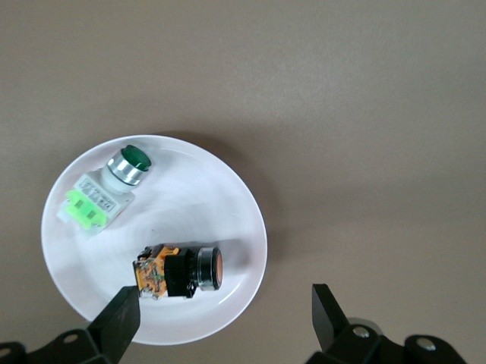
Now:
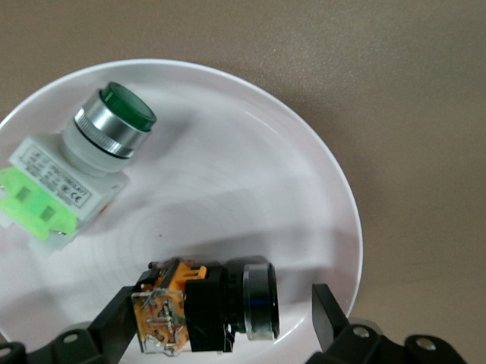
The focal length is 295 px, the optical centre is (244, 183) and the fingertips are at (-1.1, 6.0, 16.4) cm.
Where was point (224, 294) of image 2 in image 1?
[187, 263]
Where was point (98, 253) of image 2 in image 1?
[114, 240]
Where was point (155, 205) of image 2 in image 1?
[150, 211]
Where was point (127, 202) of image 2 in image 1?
[134, 209]
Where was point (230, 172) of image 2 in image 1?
[194, 193]
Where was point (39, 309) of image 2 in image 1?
[76, 274]
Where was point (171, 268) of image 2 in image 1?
[158, 249]
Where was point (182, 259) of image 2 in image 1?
[165, 245]
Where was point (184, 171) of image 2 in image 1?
[168, 192]
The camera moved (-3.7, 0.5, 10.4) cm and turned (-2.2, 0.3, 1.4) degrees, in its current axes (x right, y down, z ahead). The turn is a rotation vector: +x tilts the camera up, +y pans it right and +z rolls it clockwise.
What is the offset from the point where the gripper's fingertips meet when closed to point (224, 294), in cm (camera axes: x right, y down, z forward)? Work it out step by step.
In image 1: (187, 263)
Lens distortion: small
With the camera's turn undone = (187, 263) rotated by (2.2, -0.3, -1.4) degrees = (188, 252)
Disparity in y = 252 - 294 = -42 px
Pixels from centre = 252 - 183 = 69 px
Depth = (focal length * move down - pixels from centre * move ahead) / disparity = (295 * 0.5 - 69 * 10.4) / (-42) = (147.5 - 717.6) / (-42) = -570.1 / (-42) = 13.6 cm
Right of the camera = (x - centre x) * depth / focal length = (224 - 244) * 13.6 / 295 = -0.9 cm
Down from the camera = (y - centre y) * depth / focal length = (294 - 183) * 13.6 / 295 = 5.1 cm
Offset = (right, down, depth) - fingertips = (-0.9, 5.1, 13.6) - (-1.1, 6.0, 16.4) = (0.2, -0.9, -2.8) cm
Between the fingers? maybe
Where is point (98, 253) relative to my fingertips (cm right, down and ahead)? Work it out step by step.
In image 1: (114, 240)
Lens distortion: small, but the shift is too small to rely on once the turn is undone
Estimated depth: about 15.7 cm
Right of the camera = (x - centre x) * depth / focal length = (98 - 244) * 15.7 / 295 = -7.8 cm
Down from the camera = (y - centre y) * depth / focal length = (253 - 183) * 15.7 / 295 = 3.7 cm
Offset = (right, down, depth) - fingertips = (-7.8, 3.7, 15.7) - (-1.1, 6.0, 16.4) = (-6.7, -2.3, -0.7) cm
Between the fingers? no
